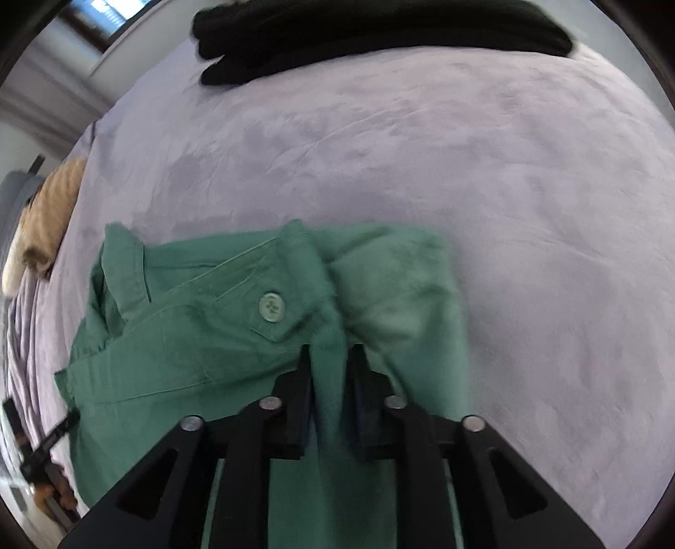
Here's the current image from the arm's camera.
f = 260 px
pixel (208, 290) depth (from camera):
13.4 cm
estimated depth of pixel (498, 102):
11.7 cm
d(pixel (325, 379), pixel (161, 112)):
47.7 cm
